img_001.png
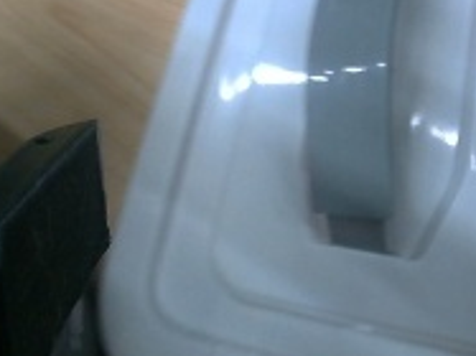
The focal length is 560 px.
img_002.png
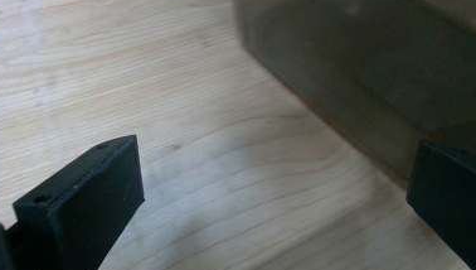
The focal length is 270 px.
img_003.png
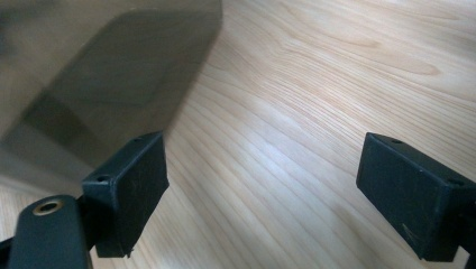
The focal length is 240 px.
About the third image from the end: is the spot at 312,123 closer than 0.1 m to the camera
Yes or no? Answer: no
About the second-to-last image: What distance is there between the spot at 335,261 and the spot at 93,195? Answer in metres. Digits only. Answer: 0.095
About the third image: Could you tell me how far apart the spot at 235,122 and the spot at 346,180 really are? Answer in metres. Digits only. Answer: 0.071
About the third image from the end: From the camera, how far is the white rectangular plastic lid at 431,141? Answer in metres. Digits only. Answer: 0.180
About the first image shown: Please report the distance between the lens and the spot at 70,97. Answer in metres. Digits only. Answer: 0.236
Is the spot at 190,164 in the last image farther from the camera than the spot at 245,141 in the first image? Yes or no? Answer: no
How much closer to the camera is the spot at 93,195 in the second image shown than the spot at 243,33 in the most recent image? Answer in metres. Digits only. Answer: 0.141
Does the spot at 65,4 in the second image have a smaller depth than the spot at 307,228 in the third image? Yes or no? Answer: no
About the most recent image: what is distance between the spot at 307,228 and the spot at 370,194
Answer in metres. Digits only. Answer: 0.037
